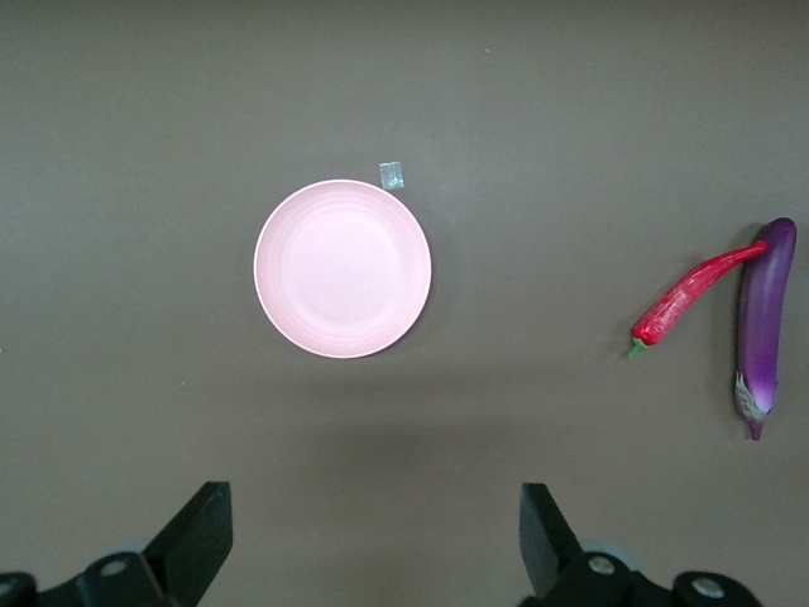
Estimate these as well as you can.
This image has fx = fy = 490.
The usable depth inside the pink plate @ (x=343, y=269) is 0.7 in.
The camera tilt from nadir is 5°.
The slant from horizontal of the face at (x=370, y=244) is 2°.
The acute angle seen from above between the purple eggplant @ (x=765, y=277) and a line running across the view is 88°.
